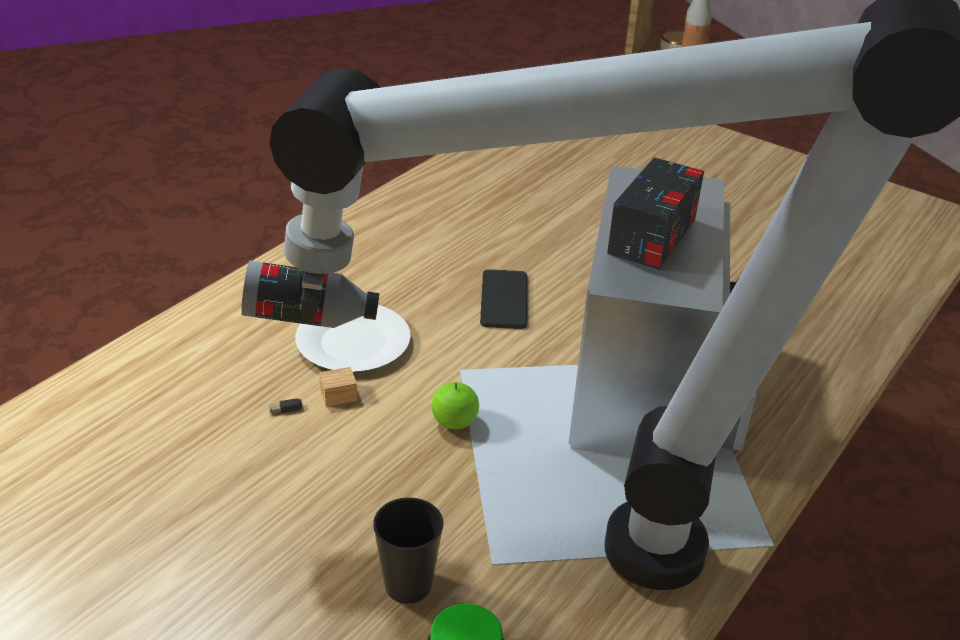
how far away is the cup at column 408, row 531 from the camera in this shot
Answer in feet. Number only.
3.9
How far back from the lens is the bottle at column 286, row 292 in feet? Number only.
3.7
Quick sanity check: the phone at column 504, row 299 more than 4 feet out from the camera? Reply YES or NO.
YES
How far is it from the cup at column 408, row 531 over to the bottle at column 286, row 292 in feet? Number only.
1.0
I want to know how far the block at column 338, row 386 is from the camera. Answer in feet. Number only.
4.6
